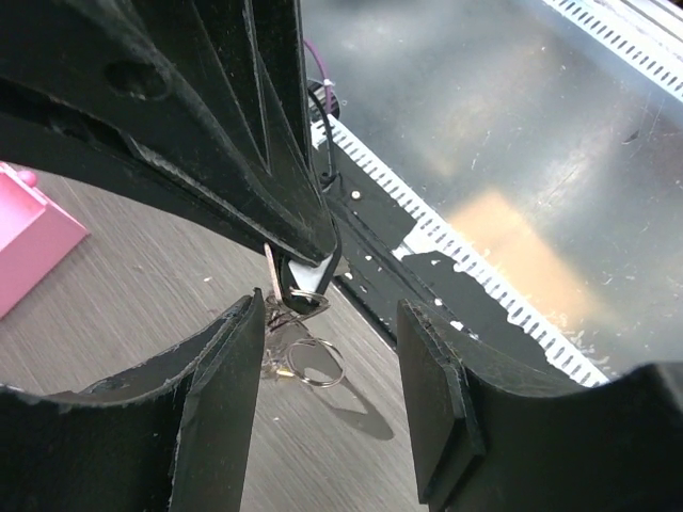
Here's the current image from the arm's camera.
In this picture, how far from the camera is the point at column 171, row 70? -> 2.6 in.
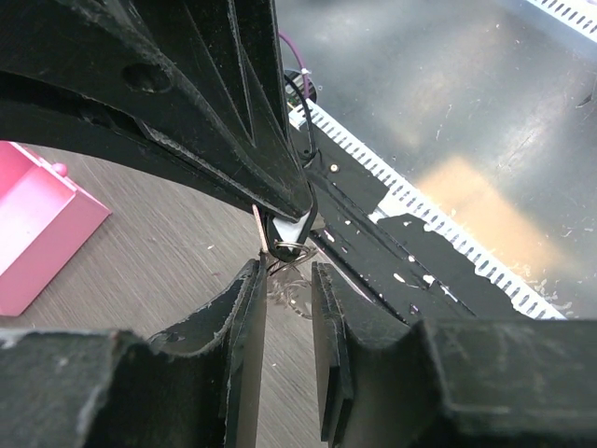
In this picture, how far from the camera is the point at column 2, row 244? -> 18.4 in.
